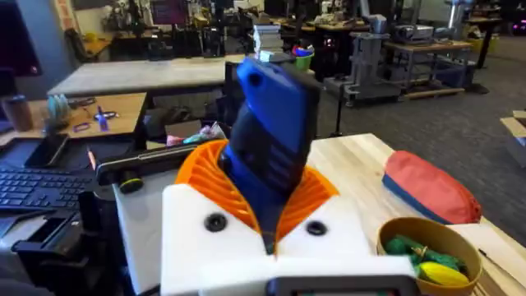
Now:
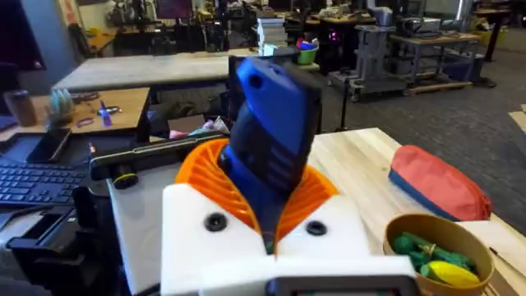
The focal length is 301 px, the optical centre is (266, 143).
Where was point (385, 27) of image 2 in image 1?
[379, 34]
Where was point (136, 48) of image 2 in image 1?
[132, 53]
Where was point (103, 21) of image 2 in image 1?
[99, 26]
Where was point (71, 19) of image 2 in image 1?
[68, 24]
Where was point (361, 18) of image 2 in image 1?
[355, 25]
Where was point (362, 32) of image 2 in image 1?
[356, 39]
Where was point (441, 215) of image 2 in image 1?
[433, 219]
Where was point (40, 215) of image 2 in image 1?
[44, 219]
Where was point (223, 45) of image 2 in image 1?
[220, 51]
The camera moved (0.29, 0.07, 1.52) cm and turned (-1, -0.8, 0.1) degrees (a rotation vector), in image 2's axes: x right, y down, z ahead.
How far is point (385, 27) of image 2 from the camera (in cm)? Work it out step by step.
In image 1: (379, 34)
Lens distortion: small
Without the rotation = (379, 34) rotated by (1, 0.8, -0.1) degrees = (384, 27)
Parallax in x = 384 − 385 = -1 px, too small to triangulate
Estimated depth ≈ 384.9 cm
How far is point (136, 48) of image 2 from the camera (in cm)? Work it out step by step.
In image 1: (132, 53)
Lens distortion: small
Without the rotation = (132, 53) rotated by (1, 0.8, -0.1) degrees = (136, 48)
Parallax in x = 136 − 136 = 0 px, too small to triangulate
Estimated depth ≈ 449.7 cm
